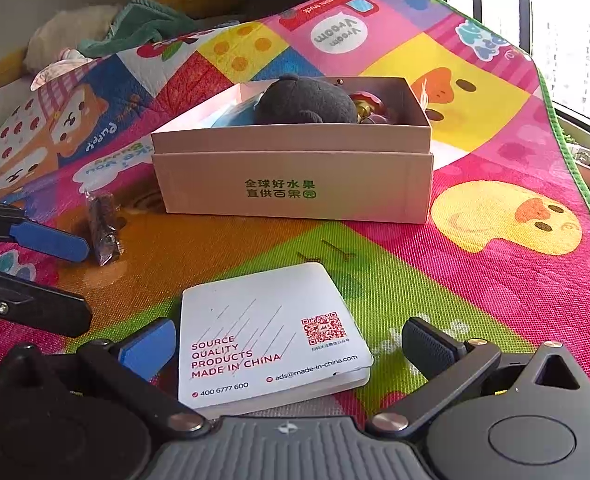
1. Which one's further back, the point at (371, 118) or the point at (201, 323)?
the point at (371, 118)
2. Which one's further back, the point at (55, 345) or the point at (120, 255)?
the point at (120, 255)
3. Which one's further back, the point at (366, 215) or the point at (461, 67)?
the point at (461, 67)
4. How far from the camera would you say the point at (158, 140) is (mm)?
232 mm
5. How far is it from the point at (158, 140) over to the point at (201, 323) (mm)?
144 mm
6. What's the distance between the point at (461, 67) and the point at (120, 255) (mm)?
499 mm
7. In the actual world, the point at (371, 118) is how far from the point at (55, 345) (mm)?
297 mm
